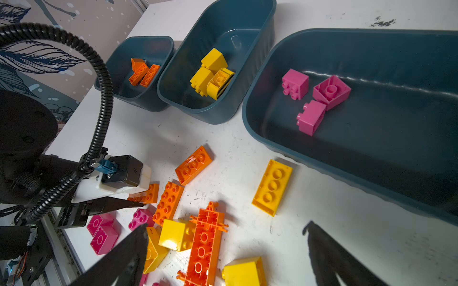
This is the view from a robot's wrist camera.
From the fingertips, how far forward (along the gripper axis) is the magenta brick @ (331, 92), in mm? 157 mm
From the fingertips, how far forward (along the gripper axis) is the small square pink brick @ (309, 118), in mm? 132 mm
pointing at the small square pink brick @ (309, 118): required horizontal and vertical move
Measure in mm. 106 mm to the right and 18 mm up
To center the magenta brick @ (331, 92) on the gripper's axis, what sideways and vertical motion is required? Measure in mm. 141 mm to the right and 43 mm up
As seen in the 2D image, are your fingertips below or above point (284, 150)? below
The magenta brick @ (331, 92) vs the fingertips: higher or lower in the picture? higher
